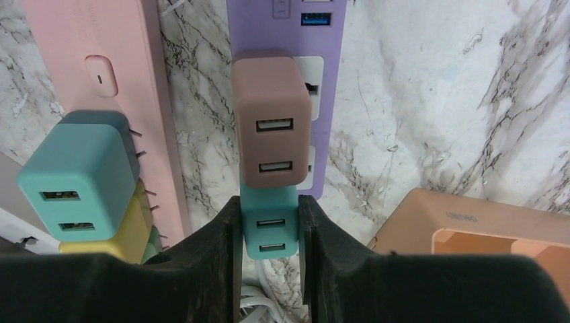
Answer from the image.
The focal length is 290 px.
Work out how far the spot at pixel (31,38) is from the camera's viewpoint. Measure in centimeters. Roughly 13.9 cm
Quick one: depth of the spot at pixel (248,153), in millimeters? Roughly 107 mm
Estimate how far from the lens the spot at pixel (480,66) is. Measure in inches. Roughly 7.0 in
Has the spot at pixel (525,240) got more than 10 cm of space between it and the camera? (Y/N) Y
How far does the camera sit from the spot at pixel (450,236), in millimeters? Roughly 289 mm
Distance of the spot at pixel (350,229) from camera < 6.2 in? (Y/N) N
